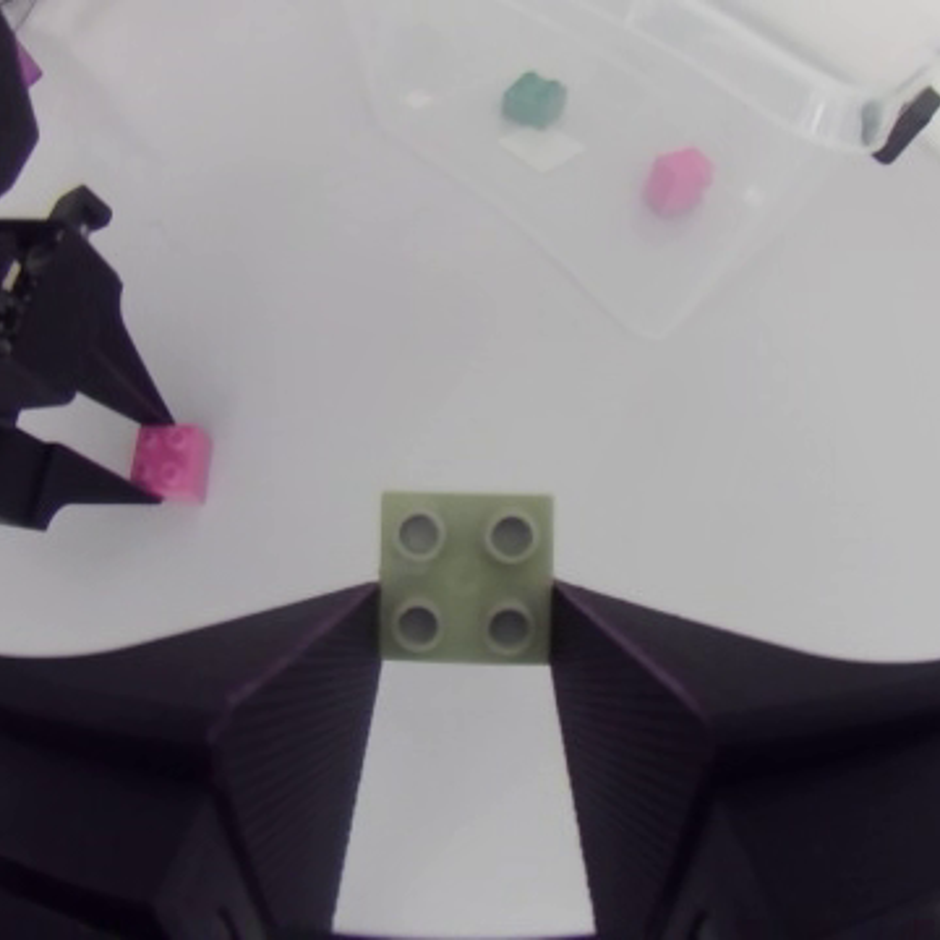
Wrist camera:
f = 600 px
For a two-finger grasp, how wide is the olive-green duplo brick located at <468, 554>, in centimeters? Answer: 3.0 centimeters
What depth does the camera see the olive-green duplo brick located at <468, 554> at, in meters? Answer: 0.100 meters
